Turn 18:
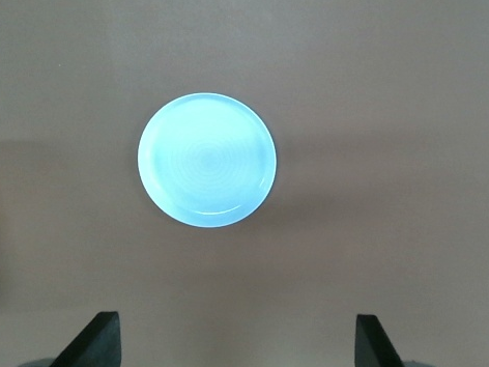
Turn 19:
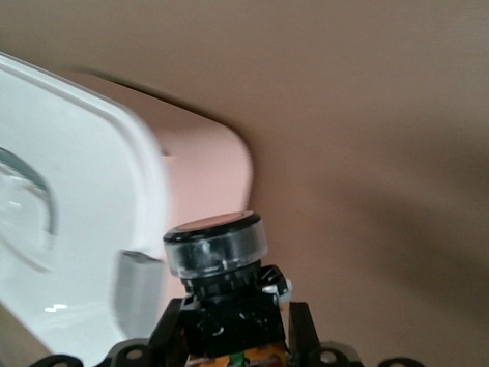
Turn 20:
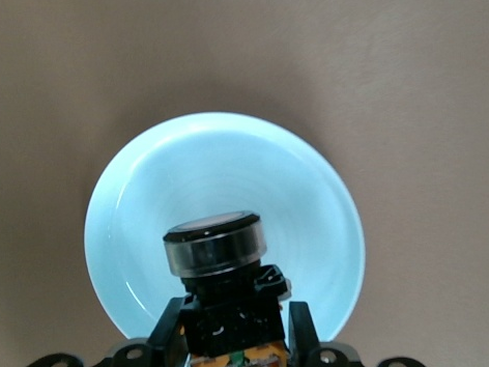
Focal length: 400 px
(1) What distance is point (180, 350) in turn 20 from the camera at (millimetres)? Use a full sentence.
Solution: Point (180, 350) in turn 20 has a depth from the camera of 146 mm.
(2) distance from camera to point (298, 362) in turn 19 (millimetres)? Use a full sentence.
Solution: The camera is separated from point (298, 362) in turn 19 by 120 mm.
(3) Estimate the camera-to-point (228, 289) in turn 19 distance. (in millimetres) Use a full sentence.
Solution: Relative to the camera, point (228, 289) in turn 19 sits at a depth of 144 mm.
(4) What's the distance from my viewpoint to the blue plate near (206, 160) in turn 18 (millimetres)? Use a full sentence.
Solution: Seen from the camera, the blue plate near (206, 160) in turn 18 lies at a depth of 553 mm.
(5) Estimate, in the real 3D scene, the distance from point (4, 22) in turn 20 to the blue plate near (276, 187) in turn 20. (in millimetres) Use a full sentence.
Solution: In the real scene, point (4, 22) in turn 20 and the blue plate near (276, 187) in turn 20 are separated by 208 mm, point to point.
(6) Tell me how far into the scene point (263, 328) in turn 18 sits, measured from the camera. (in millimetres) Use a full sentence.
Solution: The distance between the lens and point (263, 328) in turn 18 is 627 mm.
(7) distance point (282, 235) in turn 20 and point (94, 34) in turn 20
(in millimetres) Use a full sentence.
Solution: The 3D distance between point (282, 235) in turn 20 and point (94, 34) in turn 20 comes to 178 mm.
